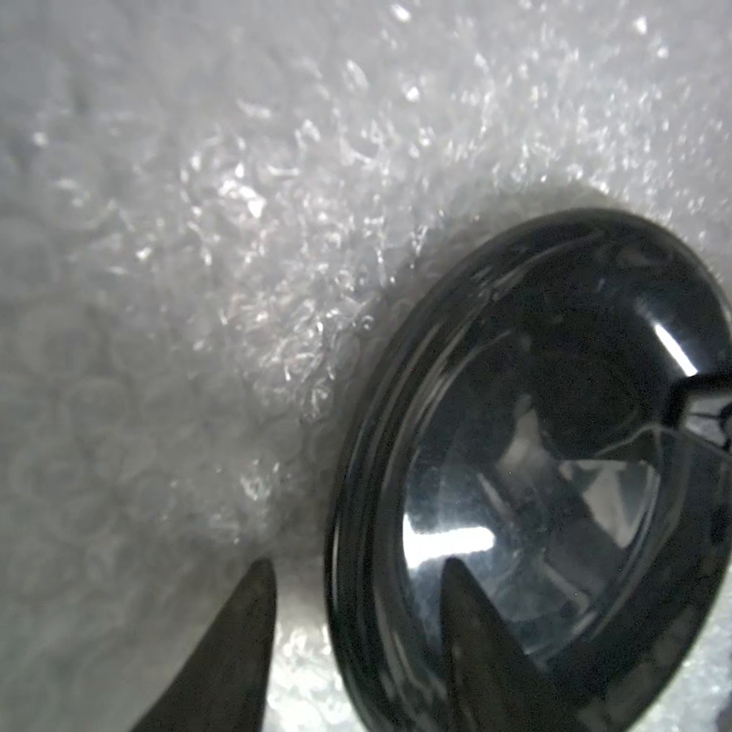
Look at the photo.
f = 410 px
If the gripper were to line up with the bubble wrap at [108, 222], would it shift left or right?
It's left for the bubble wrap.
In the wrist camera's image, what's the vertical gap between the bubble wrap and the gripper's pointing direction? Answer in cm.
Should be 7.5 cm up.
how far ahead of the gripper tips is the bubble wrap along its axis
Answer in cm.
Approximately 1.3 cm.
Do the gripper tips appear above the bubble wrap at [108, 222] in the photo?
No.
